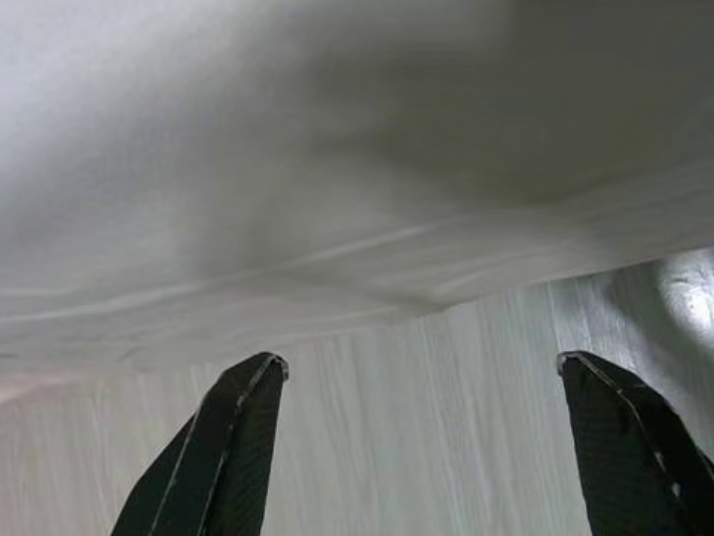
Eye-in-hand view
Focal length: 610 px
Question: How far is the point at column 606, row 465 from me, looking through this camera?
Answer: 8.9 cm

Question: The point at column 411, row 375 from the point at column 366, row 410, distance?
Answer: 5.5 cm

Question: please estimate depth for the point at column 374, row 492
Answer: 55.1 cm

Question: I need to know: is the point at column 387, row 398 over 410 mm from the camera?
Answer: yes

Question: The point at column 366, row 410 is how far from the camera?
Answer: 55.9 cm

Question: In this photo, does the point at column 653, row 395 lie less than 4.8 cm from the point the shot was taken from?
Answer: no

